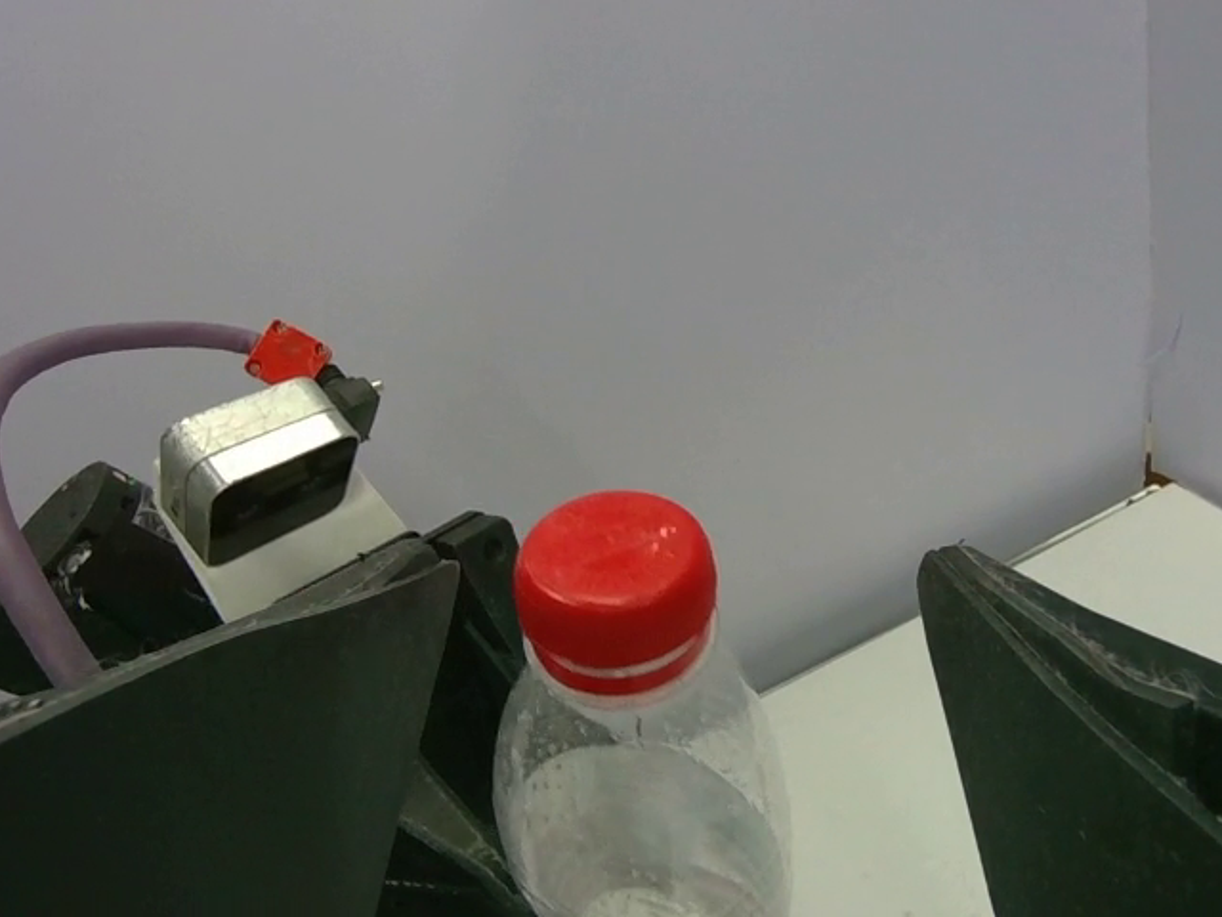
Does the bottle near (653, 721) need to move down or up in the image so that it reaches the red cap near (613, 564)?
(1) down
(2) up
2
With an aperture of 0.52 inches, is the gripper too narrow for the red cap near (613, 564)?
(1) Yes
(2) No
1
